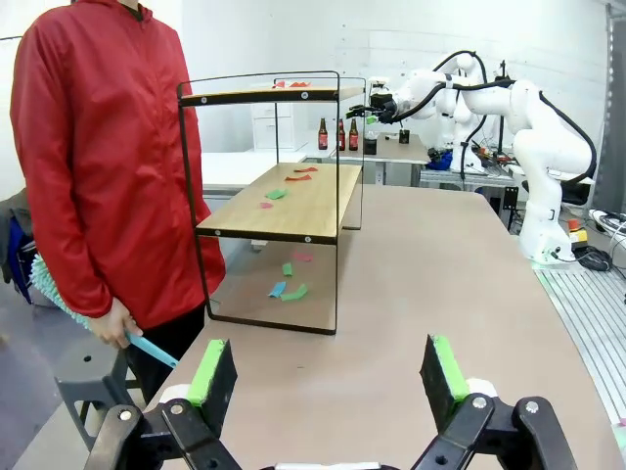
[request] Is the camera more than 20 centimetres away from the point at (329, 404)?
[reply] yes
